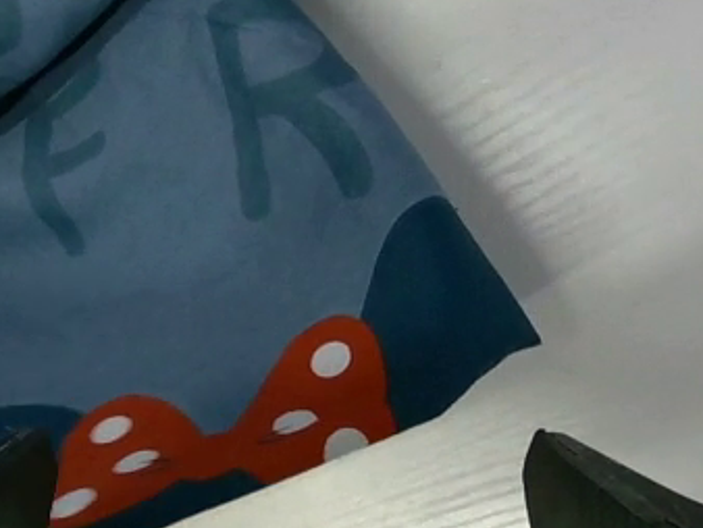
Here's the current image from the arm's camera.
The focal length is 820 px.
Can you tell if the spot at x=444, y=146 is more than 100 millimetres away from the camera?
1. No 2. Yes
2
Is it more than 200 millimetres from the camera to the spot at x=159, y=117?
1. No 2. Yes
2
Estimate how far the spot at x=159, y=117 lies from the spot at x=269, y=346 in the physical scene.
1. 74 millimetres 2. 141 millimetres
1
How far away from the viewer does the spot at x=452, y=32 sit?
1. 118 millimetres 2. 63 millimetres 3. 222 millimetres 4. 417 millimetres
3
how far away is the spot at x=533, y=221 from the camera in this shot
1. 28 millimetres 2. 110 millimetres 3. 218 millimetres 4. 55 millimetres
3
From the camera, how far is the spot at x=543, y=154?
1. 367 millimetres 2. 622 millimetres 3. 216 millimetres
3
